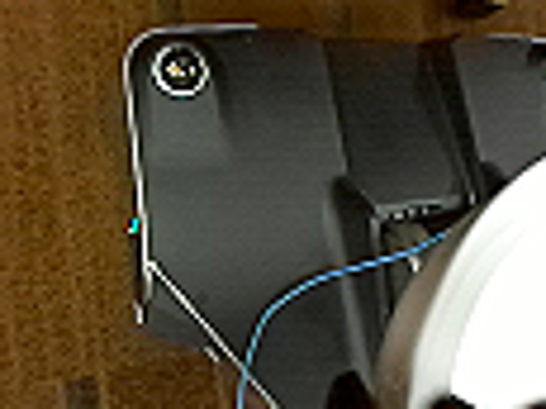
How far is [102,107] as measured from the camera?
0.706 m

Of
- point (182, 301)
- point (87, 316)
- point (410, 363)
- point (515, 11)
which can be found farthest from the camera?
point (515, 11)

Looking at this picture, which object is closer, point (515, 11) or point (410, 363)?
point (410, 363)

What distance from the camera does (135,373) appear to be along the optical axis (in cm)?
69.4

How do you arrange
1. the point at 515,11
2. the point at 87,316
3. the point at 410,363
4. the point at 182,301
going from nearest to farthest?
the point at 410,363 → the point at 182,301 → the point at 87,316 → the point at 515,11

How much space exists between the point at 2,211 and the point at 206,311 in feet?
1.389

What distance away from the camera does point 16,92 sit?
0.679 m

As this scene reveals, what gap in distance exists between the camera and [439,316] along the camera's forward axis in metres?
0.153

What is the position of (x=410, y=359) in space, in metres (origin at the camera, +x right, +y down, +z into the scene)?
(0.053, 0.060, 0.163)

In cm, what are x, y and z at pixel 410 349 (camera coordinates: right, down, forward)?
(5.3, 5.6, 16.2)

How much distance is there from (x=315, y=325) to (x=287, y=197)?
5.42 inches

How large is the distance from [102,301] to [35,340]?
10.2cm

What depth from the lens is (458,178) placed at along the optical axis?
0.539 meters

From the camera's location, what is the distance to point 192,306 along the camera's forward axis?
0.419 m

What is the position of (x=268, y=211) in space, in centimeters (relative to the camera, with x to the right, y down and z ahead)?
(-0.4, 0.8, 45.8)

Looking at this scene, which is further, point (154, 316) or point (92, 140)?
point (92, 140)

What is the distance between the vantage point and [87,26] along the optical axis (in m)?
0.709

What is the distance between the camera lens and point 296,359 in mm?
434

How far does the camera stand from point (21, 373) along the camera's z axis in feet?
2.149

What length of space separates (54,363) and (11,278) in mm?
142

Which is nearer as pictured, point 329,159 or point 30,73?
point 329,159

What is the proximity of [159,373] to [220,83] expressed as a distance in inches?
18.88

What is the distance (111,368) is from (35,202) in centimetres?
27.9
